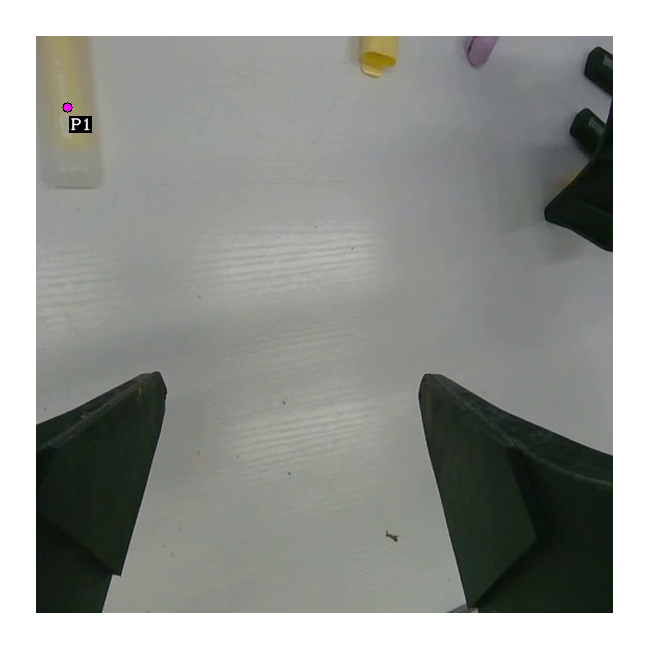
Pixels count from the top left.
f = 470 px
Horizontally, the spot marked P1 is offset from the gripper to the left.
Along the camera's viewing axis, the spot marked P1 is 24.1 centimetres out.
